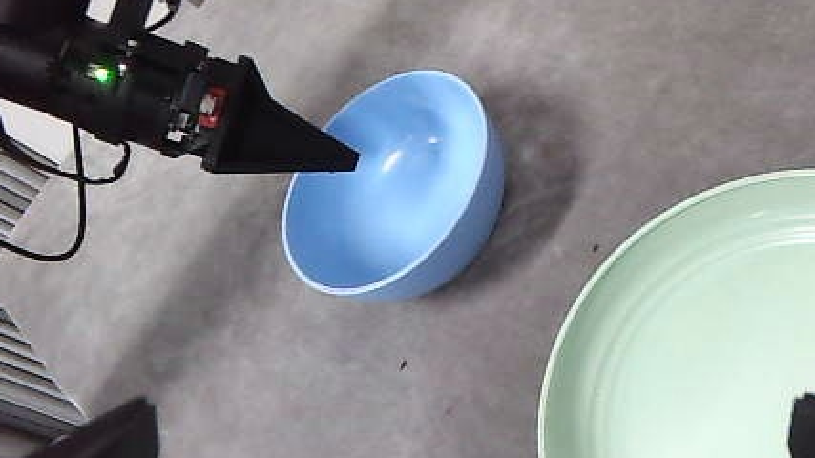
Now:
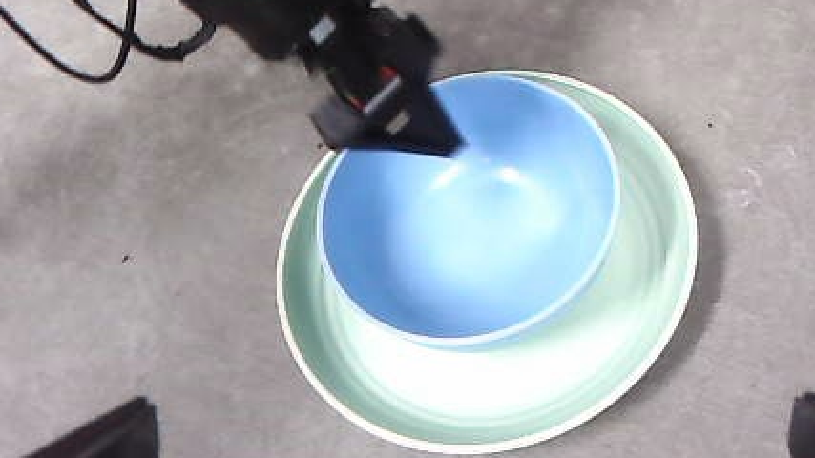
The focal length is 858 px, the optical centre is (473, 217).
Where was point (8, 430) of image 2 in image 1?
out of view
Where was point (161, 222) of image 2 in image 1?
[435, 328]
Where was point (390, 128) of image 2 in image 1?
moved
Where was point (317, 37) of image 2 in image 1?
moved
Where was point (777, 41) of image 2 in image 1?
out of view
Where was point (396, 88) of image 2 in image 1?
moved
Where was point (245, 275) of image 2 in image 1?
[513, 400]
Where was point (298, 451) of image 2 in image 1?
out of view
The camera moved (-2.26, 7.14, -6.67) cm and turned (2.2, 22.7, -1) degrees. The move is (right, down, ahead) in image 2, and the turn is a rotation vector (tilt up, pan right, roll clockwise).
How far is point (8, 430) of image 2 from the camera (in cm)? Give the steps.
In image 1: out of view, so can't triangulate
Estimated depth ≈ 43.4 cm
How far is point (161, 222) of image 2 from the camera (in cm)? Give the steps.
In image 1: (435, 328)
Lens distortion: small
Corrected for the turn = (435, 328) rotated by (-2.2, -22.7, 1) degrees = (65, 372)
Parallax in y = 372 - 222 = 150 px
Pixels from centre = 372 - 217 = 155 px
Depth = (focal length × move down - pixels from centre × move ahead) / parallax = (858 × 7.14 - 155 × (-6.67)) / 150 = (6126.12 - (-1033.85)) / 150 = 7159.97 / 150 = 47.7 cm
